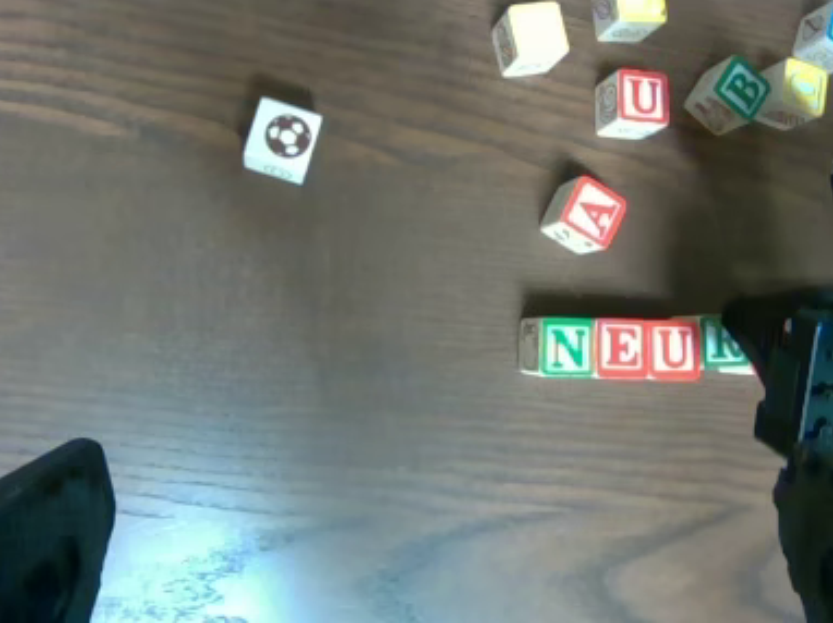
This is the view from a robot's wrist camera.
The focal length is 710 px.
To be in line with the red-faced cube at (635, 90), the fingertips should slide eleven centimetres right.
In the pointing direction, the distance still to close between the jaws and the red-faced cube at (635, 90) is thirty-one centimetres.
